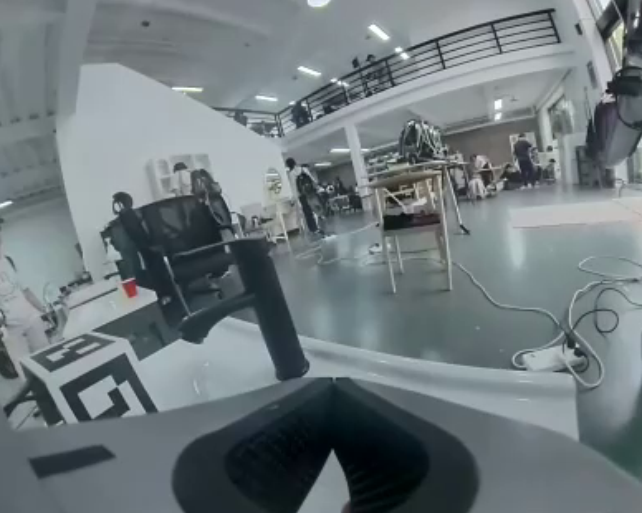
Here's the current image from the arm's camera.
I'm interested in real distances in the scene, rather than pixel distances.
Input: How long would a straight line from the spot at pixel (230, 199) to the spot at pixel (480, 282) be?
Output: approx 4.10 metres
Input: Quick check: how far is the spot at pixel (258, 215) from the spot at pixel (336, 336)?
Output: 3.80 metres or so.
Input: Depth difference? the spot at pixel (480, 282) vs. the spot at pixel (388, 374).
Output: Estimated 1.05 metres.
Input: depth from camera for the spot at pixel (158, 252)
Output: Estimated at 1.47 metres.
Input: Camera-wise, the spot at pixel (229, 343) or the spot at pixel (258, 215), which is closer?
Output: The spot at pixel (229, 343), by the look of it.
Input: Which of these is closer to the viewer: the spot at pixel (336, 336) or the spot at pixel (230, 199)?
Output: Should be the spot at pixel (336, 336).
Input: In the actual world, the spot at pixel (158, 252) is how far from the spot at pixel (388, 374)?
Output: 1.67 metres or so.
